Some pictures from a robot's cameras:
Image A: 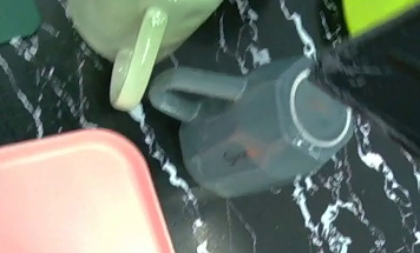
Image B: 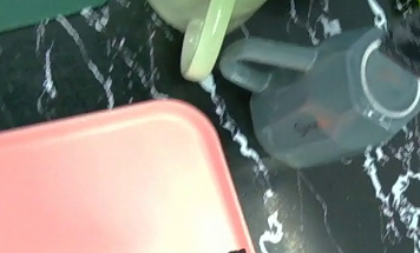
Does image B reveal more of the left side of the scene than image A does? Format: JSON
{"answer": "yes"}

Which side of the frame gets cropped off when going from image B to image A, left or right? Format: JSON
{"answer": "left"}

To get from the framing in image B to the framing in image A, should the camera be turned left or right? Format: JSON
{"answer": "right"}

